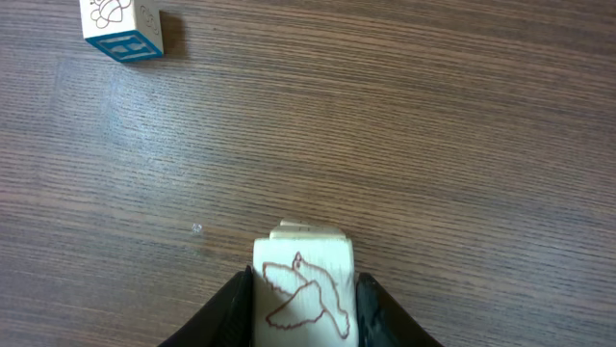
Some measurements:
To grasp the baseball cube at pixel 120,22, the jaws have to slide left.
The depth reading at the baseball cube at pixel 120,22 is 16 centimetres.
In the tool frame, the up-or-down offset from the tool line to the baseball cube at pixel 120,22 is 8 centimetres up.
